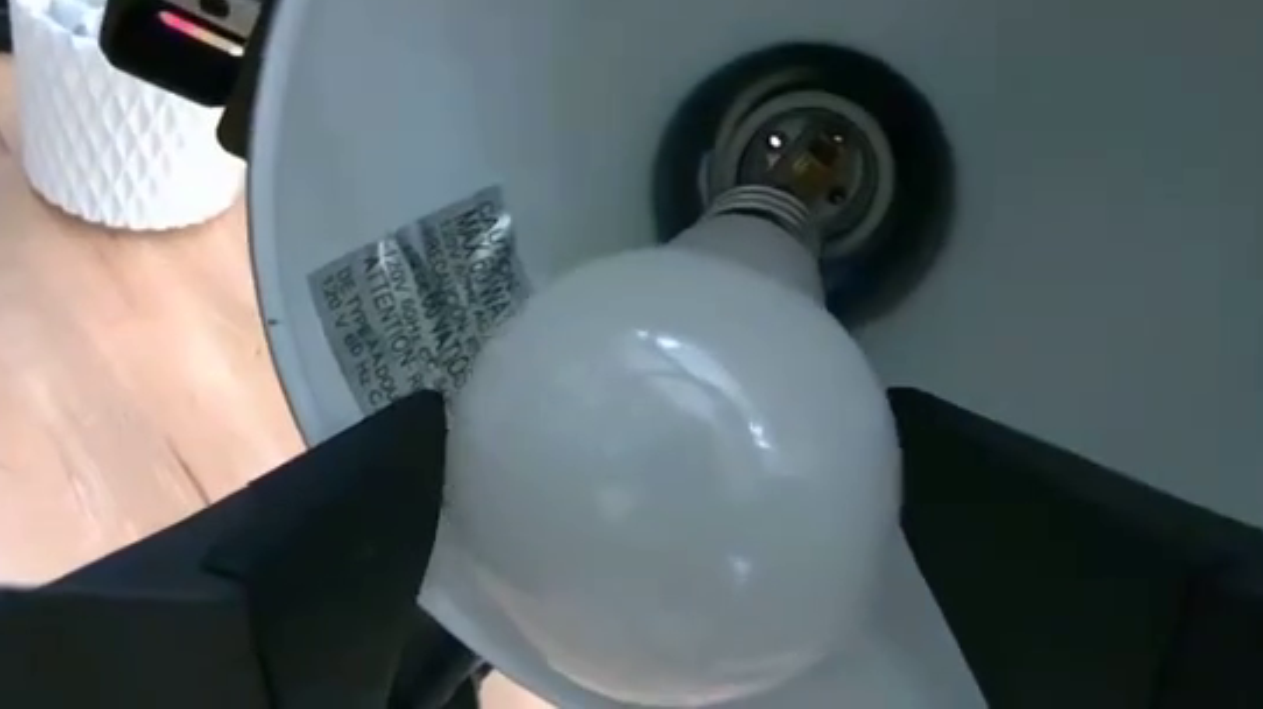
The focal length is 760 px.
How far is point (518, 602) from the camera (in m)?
0.092
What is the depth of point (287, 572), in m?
0.063
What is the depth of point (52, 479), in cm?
34.3
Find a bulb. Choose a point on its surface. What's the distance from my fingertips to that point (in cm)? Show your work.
Where the fingertips would meet: pixel (670, 422), depth: about 10.9 cm
Bulb: pixel (674, 465), depth: about 8.6 cm
Forward = object depth - fingertip depth = 8.6 - 10.9 = -2.3 cm
Right of the fingertips: about -0.2 cm
Down from the fingertips: about 0.1 cm
Total distance = sqrt(forward^2 + right^2 + down^2) = sqrt((-2.3)^2 + (-0.2)^2 + 0.1^2) = 2.3 cm
